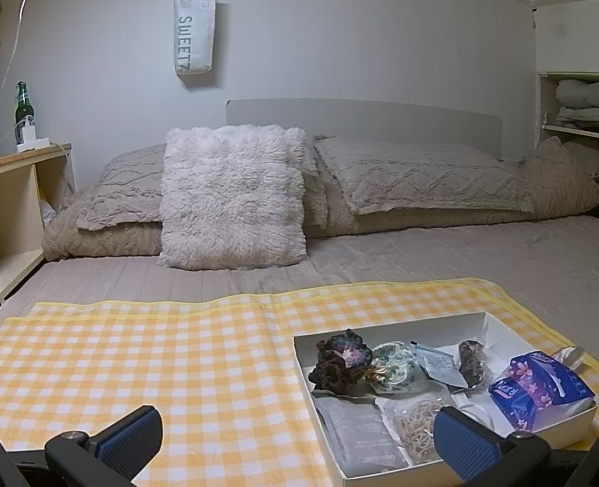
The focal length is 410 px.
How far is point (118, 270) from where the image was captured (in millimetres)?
945

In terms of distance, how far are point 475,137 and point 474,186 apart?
490 mm

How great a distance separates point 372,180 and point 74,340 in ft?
2.987

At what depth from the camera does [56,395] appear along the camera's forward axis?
0.461 metres

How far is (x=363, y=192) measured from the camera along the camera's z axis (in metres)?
1.185

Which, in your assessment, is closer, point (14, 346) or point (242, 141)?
point (14, 346)

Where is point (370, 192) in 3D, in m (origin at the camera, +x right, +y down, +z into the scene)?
(0.206, -0.151, 1.187)

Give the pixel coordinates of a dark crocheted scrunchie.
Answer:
[340, 361]

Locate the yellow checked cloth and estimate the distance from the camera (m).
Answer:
(134, 369), 0.547 m

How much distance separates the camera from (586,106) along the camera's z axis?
4.586 feet

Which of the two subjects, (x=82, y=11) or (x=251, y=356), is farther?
(x=82, y=11)

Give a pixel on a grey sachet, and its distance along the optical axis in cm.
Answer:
(362, 435), 38.5 cm

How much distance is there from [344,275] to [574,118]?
1.429m

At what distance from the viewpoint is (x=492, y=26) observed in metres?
1.498

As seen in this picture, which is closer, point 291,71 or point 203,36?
point 203,36

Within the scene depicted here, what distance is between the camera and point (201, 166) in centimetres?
98.2

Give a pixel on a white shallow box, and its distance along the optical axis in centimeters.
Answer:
[415, 482], 31.4 centimeters

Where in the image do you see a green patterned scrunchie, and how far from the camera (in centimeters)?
(395, 361), 50.1 centimeters

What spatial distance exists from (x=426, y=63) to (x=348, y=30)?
34.2 cm

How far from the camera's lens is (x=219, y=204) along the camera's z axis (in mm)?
961

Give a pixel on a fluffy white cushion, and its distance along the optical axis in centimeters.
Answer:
[236, 198], 96.4 centimeters

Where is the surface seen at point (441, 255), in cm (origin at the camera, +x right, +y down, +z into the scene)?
(36.6, 2.4, 101.9)

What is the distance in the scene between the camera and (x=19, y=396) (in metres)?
0.439
